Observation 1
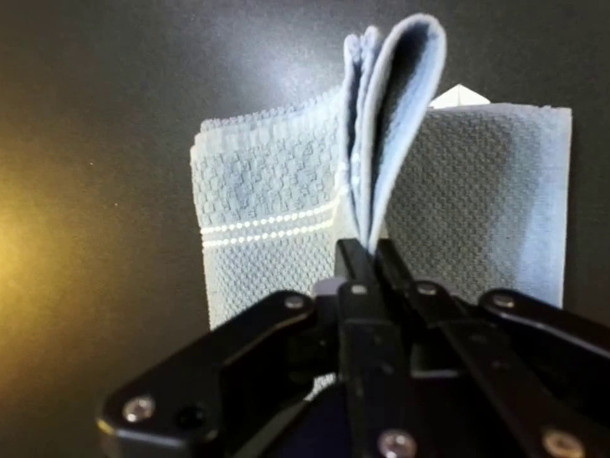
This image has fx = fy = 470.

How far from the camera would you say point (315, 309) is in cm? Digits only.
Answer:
12.1
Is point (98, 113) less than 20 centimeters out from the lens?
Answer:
No.
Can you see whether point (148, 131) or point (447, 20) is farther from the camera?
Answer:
point (148, 131)
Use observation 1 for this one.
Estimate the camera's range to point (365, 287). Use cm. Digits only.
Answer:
13.0
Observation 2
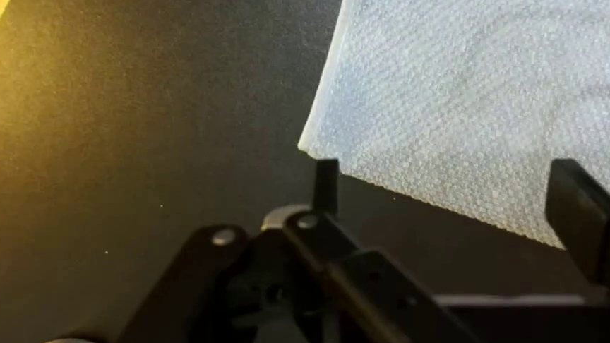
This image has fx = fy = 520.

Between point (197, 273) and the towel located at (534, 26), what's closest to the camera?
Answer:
point (197, 273)
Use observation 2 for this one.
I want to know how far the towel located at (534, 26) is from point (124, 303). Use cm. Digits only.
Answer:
33.4
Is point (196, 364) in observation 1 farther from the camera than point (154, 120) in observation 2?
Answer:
No.
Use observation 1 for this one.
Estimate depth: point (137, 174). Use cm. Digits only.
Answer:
35.8
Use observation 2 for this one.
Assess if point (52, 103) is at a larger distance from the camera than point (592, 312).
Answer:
Yes.
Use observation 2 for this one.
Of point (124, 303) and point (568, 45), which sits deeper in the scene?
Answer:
point (124, 303)
